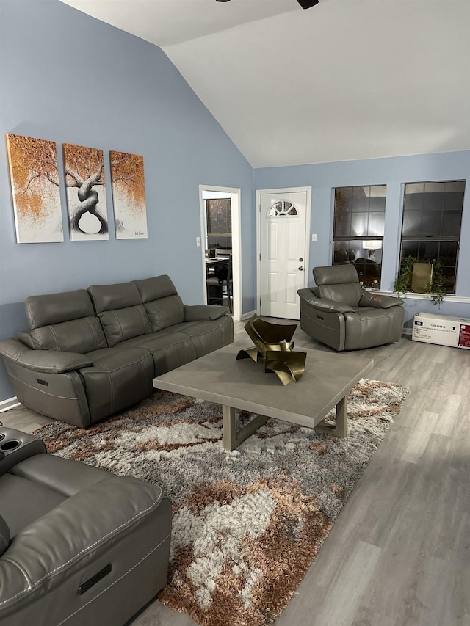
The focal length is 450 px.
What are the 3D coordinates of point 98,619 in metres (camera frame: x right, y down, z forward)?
(-0.46, 1.04, 1.51)

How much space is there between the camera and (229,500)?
2.42 metres

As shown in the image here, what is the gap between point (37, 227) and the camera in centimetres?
380

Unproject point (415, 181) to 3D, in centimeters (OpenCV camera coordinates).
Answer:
(232, -169, 576)

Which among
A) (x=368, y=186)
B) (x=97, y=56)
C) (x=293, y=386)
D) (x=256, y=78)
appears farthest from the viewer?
(x=368, y=186)

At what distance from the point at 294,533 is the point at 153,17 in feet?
14.3

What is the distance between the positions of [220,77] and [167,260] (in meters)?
2.15

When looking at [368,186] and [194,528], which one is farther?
[368,186]

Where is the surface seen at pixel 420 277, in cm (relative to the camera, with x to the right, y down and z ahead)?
(245, -47, 591)

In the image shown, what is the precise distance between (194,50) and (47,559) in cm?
491

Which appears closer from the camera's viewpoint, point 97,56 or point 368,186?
point 97,56

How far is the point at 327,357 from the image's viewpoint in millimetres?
3377

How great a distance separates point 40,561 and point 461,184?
5914mm

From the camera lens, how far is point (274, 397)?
104 inches

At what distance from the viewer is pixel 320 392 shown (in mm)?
2713

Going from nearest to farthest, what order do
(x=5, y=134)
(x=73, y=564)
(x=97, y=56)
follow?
(x=73, y=564)
(x=5, y=134)
(x=97, y=56)

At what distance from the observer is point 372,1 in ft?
11.8

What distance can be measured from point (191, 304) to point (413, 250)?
308 cm

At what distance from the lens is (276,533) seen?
7.15 ft

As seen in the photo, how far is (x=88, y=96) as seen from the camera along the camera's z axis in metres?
4.16

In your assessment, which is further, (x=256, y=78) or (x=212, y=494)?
(x=256, y=78)

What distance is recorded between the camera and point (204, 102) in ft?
18.3

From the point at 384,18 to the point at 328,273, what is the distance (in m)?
2.82
